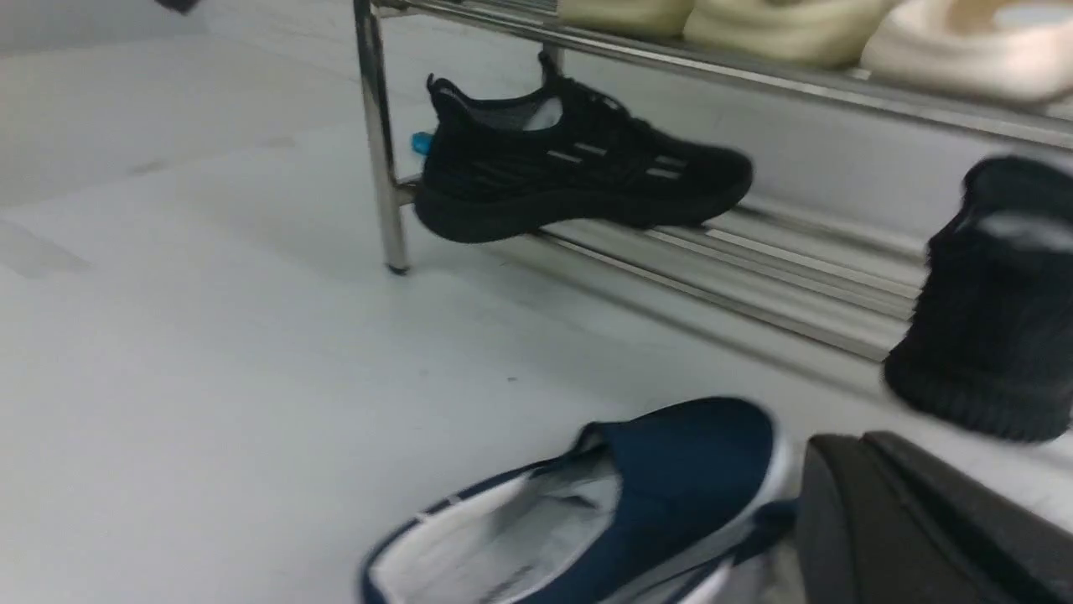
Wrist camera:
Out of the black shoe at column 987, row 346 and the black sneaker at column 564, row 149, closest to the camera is the black shoe.
